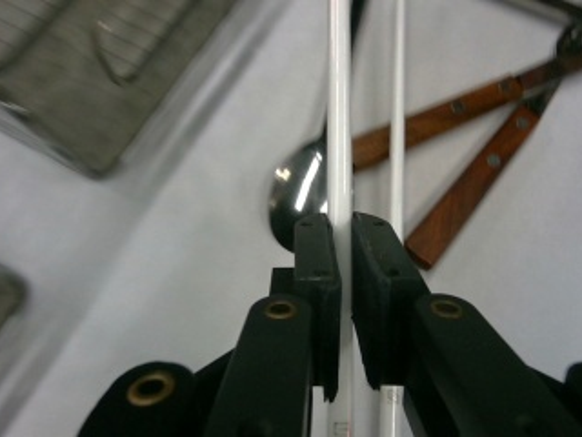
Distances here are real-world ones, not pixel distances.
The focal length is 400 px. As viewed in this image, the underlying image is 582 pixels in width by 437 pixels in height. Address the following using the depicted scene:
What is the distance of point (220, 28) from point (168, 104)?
5.3 centimetres

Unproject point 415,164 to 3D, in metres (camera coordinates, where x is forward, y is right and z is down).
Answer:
(0.189, 0.060, -0.026)

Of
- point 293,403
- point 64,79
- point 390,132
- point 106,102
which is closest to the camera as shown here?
point 293,403

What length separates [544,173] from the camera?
187 mm

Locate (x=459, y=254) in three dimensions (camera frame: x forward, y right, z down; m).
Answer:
(0.175, 0.076, 0.016)

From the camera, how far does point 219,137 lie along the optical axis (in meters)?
0.193

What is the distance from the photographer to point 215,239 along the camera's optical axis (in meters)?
0.178

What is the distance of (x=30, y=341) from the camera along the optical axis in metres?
0.165

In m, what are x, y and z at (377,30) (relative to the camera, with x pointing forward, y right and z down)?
(0.213, 0.047, -0.103)

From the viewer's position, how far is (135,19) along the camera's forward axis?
151mm

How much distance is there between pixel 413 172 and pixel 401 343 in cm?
13.1

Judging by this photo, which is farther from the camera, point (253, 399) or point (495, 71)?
point (495, 71)

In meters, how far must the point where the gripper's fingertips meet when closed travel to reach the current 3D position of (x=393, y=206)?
0.077

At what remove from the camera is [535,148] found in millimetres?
191

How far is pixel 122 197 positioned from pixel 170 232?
28 mm

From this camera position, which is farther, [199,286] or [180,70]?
[180,70]

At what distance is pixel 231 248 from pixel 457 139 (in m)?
0.122

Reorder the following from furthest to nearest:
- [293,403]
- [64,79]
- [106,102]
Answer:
[106,102], [64,79], [293,403]

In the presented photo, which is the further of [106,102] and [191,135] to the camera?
[191,135]

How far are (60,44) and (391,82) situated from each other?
0.483ft

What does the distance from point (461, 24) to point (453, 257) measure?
0.134 metres

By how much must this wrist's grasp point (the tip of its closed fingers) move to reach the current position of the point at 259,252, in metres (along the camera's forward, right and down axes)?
(0.063, -0.028, 0.007)

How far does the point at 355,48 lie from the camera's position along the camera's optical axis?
210mm

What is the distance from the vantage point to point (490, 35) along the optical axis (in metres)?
0.213

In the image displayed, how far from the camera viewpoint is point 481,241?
17.7cm

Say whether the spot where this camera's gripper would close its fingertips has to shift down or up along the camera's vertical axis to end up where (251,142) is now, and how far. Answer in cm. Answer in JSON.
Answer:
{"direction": "up", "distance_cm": 4.4}

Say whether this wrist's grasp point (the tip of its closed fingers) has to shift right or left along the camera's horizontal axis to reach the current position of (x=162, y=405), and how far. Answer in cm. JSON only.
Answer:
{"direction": "left", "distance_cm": 3.1}
